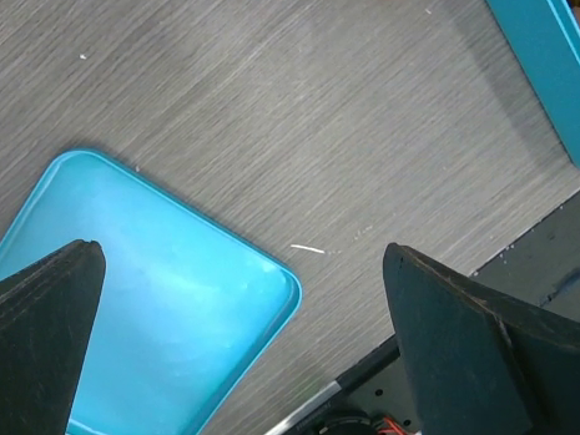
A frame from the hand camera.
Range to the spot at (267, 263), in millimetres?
334 mm

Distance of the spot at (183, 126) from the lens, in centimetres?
29.3 cm

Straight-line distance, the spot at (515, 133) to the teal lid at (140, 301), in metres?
0.277 m

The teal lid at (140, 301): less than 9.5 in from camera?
no

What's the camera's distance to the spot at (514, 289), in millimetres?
382 mm

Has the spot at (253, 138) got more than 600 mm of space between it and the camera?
no

